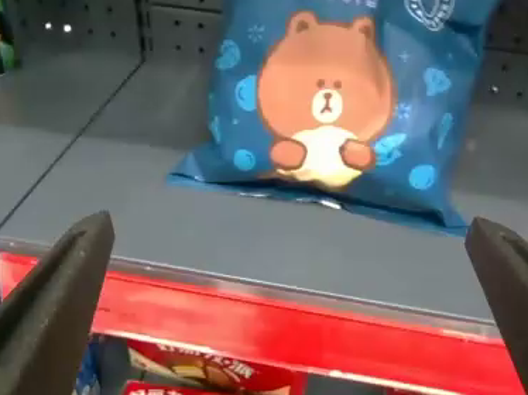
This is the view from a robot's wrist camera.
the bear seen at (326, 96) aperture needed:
8.5 centimeters
